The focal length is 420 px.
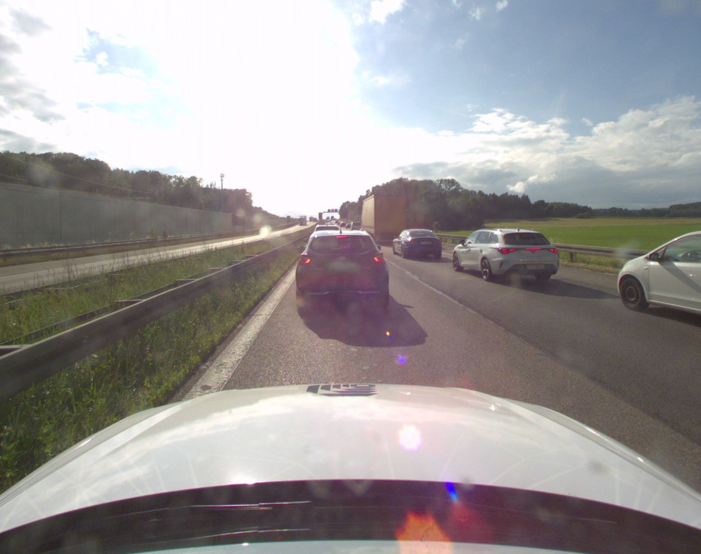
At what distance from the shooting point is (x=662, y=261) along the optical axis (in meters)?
7.08

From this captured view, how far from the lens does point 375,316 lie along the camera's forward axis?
7.35m

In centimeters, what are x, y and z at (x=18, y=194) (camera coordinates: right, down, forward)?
(-2670, -650, 3228)

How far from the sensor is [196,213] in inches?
3031

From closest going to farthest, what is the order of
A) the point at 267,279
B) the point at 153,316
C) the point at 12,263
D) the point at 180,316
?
the point at 153,316 → the point at 180,316 → the point at 267,279 → the point at 12,263

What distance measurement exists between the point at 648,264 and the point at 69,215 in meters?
45.4

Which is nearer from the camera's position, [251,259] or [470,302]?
[470,302]

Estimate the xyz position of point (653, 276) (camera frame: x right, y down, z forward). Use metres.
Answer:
(5.01, -0.03, 7.23)

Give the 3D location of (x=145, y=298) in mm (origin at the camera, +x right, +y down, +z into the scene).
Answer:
(-2483, 255, 5069)

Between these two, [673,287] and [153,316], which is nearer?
[153,316]

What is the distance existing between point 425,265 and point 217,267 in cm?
913

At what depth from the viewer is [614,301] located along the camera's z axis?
853 centimetres

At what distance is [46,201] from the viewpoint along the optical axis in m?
35.7

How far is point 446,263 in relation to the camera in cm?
1727

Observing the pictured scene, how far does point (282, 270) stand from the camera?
544 inches

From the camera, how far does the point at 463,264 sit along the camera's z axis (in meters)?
13.9

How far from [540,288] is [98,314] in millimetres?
9178

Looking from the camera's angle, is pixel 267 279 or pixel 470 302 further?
pixel 267 279

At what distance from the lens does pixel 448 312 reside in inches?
298

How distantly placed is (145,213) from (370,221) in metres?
35.6

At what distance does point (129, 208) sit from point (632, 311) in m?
55.0

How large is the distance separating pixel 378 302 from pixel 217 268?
3.48m

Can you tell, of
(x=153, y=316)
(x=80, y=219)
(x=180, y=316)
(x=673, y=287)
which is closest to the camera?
(x=153, y=316)
